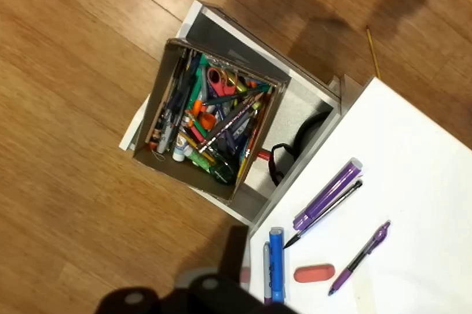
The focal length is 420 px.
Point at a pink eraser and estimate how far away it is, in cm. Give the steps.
Position in the image: (314, 273)
Edge pixels: (293, 276), (335, 271)
Size in pixels = sqrt((335 - 293)^2 + (276 - 271)^2) = 42 px
Physical size ≈ 6.0 cm
Distance from the camera = focal length * physical size / size in pixels = 420 * 6.0 / 42 = 60.0 cm
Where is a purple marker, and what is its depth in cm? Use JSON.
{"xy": [326, 194], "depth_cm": 54.6}
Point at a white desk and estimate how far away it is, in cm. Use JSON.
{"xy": [462, 202], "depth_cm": 54.1}
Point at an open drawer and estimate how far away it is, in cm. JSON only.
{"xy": [298, 113], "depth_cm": 92.6}
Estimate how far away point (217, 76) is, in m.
0.76
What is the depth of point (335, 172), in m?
0.55
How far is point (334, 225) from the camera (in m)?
0.57
